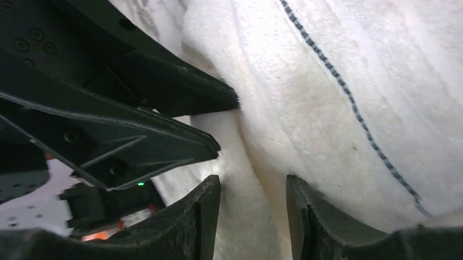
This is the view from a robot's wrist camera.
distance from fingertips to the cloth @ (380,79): 8.3 cm
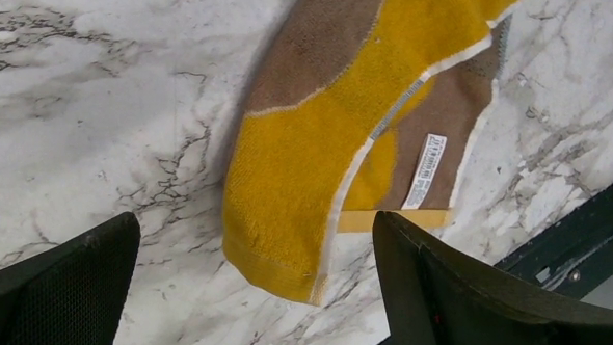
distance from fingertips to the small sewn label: 18.5 cm
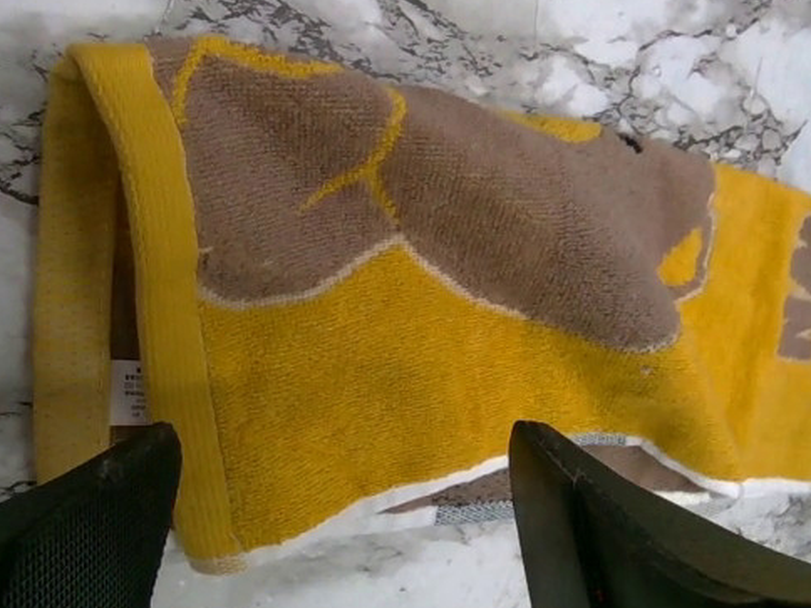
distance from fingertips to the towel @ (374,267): 5.8 cm
